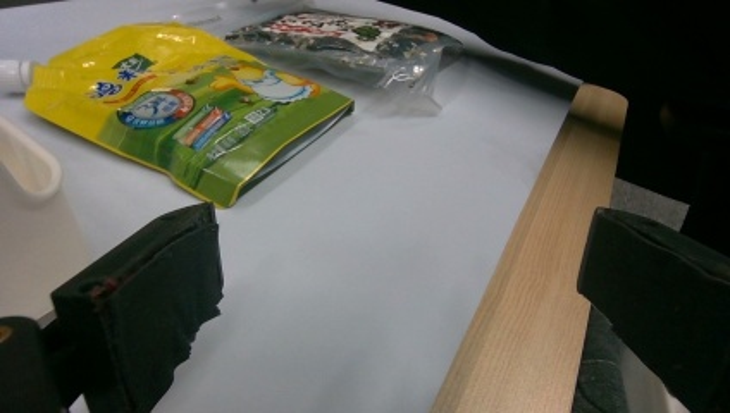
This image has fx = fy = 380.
Q1. How far does pixel (322, 210) lie from the point of view of this shot in cm? A rough figure will do.
A1. About 20 cm.

Q2. How far does pixel (462, 59) lie from the point of view of this shot in cm? A rough figure will do.
A2. About 40 cm.

Q3. How far does pixel (632, 21) lie from the point of view of this shot in cm? A rough figure will do.
A3. About 27 cm.

Q4. How far does pixel (488, 322) lie from the point of view of this shot in cm? A rough figure will do.
A4. About 18 cm.

Q5. How far does pixel (376, 178) lie from the point of view of this shot in cm? A rough figure will do.
A5. About 23 cm.

Q6. How far does pixel (462, 291) lie from the point of view of this shot in cm? A rough figure will do.
A6. About 17 cm.

Q7. distance from pixel (322, 210) to pixel (462, 291) in cm? A rough figure will do.
A7. About 8 cm.

Q8. quick q: pixel (334, 377) under 30 cm from the cam? Write 1 for yes and 0 for no.
A8. 1

